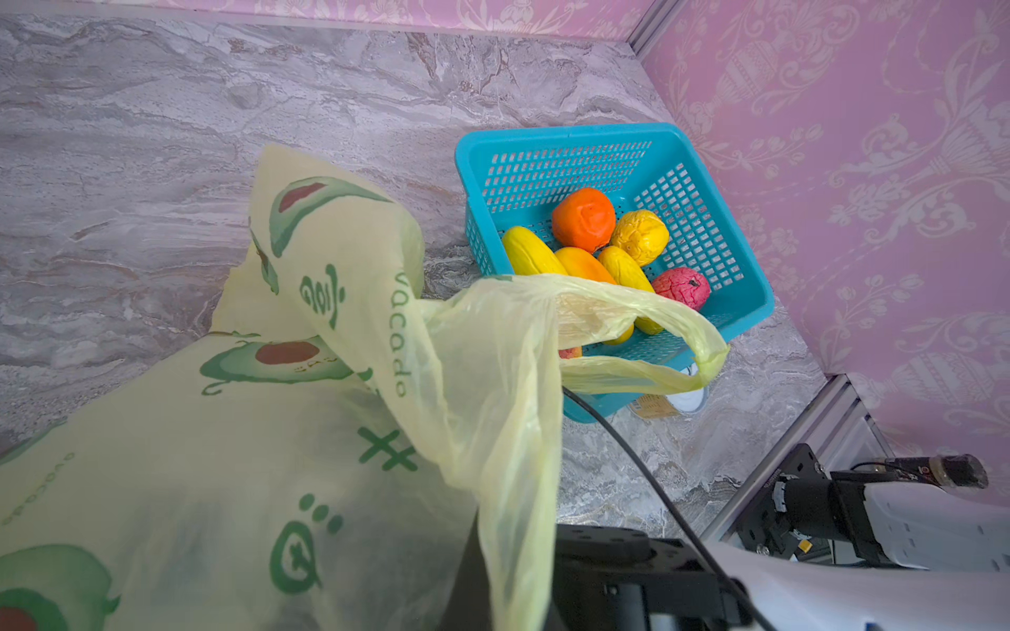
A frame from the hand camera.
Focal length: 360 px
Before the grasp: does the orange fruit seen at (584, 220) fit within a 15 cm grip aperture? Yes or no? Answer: yes
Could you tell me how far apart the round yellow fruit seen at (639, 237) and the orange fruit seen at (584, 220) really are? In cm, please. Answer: Approximately 8.7 cm.
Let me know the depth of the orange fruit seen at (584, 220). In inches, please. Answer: About 16.1 in from the camera.
